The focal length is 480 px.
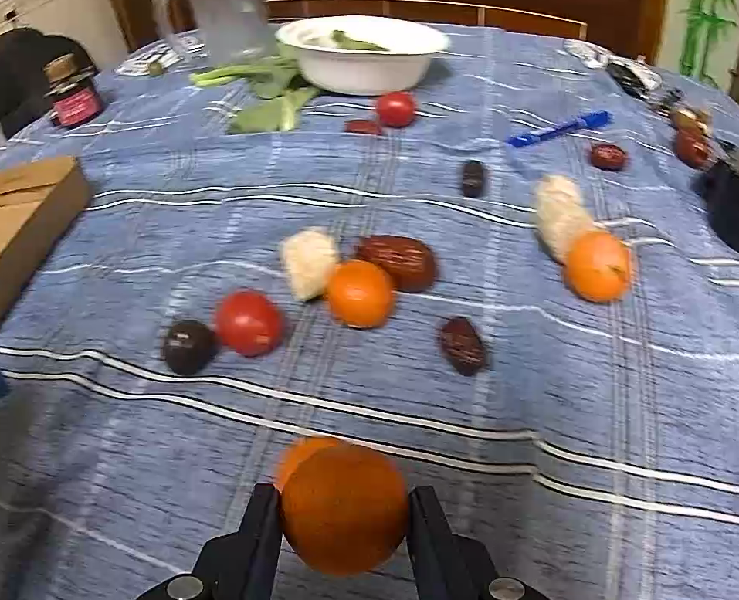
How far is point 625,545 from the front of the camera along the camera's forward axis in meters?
0.146

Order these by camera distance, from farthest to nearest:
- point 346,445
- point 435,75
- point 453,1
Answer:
point 453,1 → point 435,75 → point 346,445

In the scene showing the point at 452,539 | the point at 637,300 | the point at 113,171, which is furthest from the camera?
the point at 113,171

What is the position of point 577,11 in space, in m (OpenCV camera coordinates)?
(0.401, -0.572, 0.731)

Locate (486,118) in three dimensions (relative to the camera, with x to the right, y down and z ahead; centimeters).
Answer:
(9.5, -15.1, 36.2)

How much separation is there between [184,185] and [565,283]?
26.4cm

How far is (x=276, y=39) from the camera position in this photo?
478 millimetres

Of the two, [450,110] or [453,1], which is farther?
[453,1]

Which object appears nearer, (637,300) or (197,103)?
(637,300)

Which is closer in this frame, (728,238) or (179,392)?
(179,392)

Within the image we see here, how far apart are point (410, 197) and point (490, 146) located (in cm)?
7.7

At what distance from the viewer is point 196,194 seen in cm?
31.3

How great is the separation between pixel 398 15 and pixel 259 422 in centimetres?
95.2

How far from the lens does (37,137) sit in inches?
17.88

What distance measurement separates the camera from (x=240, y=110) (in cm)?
40.5

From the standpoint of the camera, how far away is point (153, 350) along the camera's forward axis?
0.222 metres

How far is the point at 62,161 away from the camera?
31.2 centimetres

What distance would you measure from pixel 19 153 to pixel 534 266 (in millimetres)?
554

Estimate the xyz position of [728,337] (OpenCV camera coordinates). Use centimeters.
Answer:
(19.1, 1.1, 19.9)

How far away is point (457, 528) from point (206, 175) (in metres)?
0.289

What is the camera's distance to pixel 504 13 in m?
0.790

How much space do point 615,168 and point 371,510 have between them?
32.0 centimetres

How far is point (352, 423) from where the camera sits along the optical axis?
19.2 centimetres
